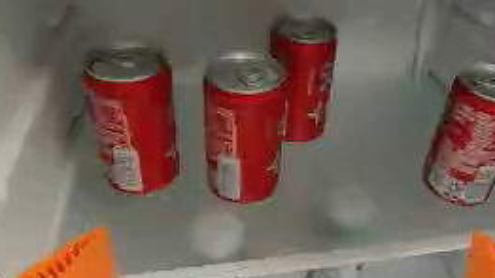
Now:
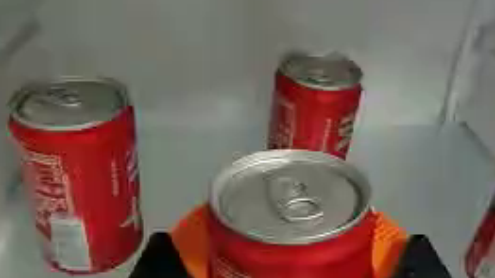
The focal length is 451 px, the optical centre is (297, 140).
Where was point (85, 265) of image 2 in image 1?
[138, 186]
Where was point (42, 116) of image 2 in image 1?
[107, 72]
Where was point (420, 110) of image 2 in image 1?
[394, 63]
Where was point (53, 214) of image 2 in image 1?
[116, 146]
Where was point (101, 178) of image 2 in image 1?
[149, 118]
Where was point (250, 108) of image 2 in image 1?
hidden
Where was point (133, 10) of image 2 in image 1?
out of view
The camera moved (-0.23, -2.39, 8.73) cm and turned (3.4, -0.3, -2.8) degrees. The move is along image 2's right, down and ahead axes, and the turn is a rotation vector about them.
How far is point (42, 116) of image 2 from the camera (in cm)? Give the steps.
Same point in image 1: (107, 72)
Lens distortion: small
Corrected for the turn = (107, 72) rotated by (-3.4, 0.3, 2.8) degrees = (114, 90)
Parallax in x = 114 − 42 = 72 px
Pixels from centre = 114 − 297 = -183 px
Depth = (focal length × move right − pixels from centre × move ahead) / parallax = (451 × (-0.23) − (-183) × 8.73) / 72 = (-103.73 − (-1597.59)) / 72 = 1493.86 / 72 = 20.7 cm
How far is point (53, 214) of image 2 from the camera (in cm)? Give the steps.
Same point in image 1: (116, 146)
Lens distortion: small
Corrected for the turn = (116, 146) rotated by (-3.4, 0.3, 2.8) degrees = (118, 164)
Parallax in x = 118 − 53 = 65 px
Pixels from centre = 118 − 297 = -179 px
Depth = (focal length × move right − pixels from centre × move ahead) / parallax = (451 × (-0.23) − (-179) × 8.73) / 65 = (-103.73 − (-1562.67)) / 65 = 1458.94 / 65 = 22.4 cm
